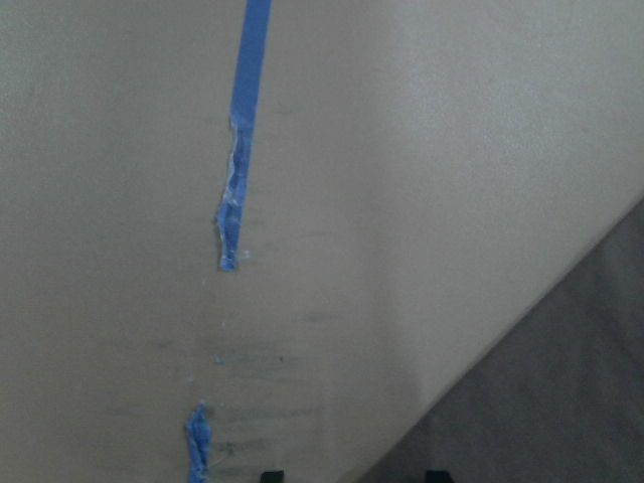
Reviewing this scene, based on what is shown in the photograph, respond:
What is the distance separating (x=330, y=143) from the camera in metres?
0.18

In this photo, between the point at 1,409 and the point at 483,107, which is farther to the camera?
the point at 483,107

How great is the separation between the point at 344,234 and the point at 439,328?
0.05 metres

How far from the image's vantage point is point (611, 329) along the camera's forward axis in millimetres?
173

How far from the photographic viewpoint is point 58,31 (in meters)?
0.18

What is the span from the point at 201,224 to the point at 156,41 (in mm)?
78

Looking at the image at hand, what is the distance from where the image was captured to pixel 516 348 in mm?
170

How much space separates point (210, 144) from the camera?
17.8 centimetres

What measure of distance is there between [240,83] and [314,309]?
9.3cm

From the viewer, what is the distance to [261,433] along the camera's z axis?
0.16 m

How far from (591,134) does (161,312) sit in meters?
0.18

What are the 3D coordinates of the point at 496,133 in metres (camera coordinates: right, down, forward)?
(0.069, -0.044, 0.187)

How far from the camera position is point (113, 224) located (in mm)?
169

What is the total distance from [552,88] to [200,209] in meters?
0.15

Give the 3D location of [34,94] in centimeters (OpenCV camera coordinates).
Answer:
(-11.0, -5.7, 17.8)

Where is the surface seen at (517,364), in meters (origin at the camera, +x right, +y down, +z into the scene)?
(0.070, 0.043, 0.169)

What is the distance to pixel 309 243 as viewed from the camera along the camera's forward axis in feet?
0.57

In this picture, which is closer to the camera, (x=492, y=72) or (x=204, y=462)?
(x=204, y=462)

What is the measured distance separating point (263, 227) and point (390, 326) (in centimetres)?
5.9

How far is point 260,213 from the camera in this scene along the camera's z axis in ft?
0.57

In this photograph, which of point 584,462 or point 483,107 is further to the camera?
point 483,107
